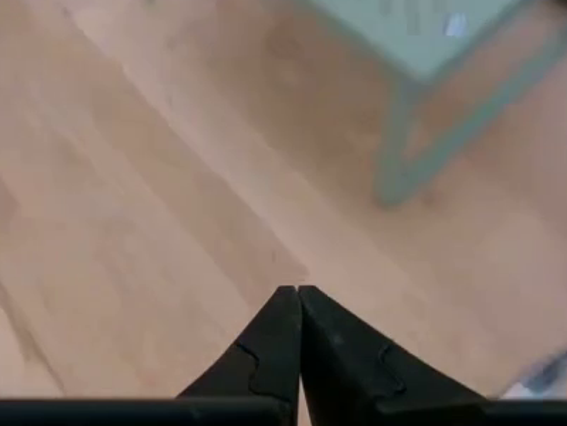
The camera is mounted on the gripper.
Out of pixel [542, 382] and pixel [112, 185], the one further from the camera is pixel [112, 185].
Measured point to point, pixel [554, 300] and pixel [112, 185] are 336 mm apart.
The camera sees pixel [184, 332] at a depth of 322 mm.
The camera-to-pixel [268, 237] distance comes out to 343 mm.
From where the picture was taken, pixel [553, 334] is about 301 mm away.
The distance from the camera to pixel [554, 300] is 308 mm.
